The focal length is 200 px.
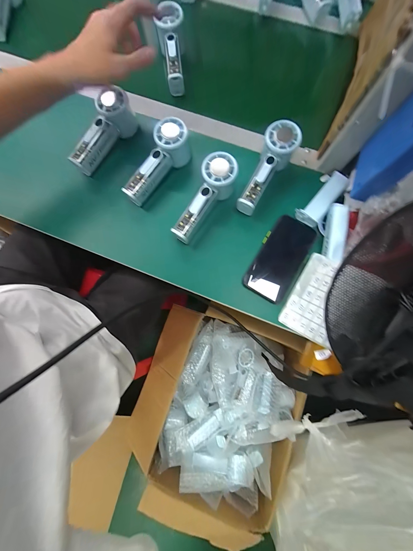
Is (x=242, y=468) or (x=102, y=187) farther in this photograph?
(x=242, y=468)

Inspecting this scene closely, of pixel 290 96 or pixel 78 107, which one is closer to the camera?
pixel 78 107

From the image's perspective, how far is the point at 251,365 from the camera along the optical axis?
604 mm

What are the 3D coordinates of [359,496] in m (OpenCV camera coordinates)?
(0.269, 0.388, 0.359)

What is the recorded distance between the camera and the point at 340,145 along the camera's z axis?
13.22 inches

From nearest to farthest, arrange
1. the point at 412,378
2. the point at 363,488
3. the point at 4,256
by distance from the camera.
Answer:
1. the point at 412,378
2. the point at 363,488
3. the point at 4,256

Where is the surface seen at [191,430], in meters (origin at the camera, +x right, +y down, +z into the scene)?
(-0.045, 0.469, 0.618)

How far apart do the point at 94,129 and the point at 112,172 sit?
0.070m

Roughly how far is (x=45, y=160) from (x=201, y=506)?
938mm

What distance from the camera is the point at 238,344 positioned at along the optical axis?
0.653 metres

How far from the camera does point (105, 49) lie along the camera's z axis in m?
0.277

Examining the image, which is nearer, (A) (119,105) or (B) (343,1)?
(A) (119,105)

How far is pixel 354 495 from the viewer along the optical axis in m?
0.361

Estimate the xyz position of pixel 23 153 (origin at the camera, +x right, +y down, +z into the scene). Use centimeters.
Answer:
(-34.7, -23.0, 38.7)

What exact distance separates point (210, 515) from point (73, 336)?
635 mm

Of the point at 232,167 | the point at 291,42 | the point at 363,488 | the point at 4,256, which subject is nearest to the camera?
the point at 232,167

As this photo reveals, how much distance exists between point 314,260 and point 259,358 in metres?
0.428

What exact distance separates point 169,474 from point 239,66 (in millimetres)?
1400

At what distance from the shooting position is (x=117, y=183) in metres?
0.399

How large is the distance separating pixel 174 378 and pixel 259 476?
13.56 inches

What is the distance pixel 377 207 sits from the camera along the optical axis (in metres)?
0.276

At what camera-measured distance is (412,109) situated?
9.04 inches

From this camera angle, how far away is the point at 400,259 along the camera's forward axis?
0.994 ft
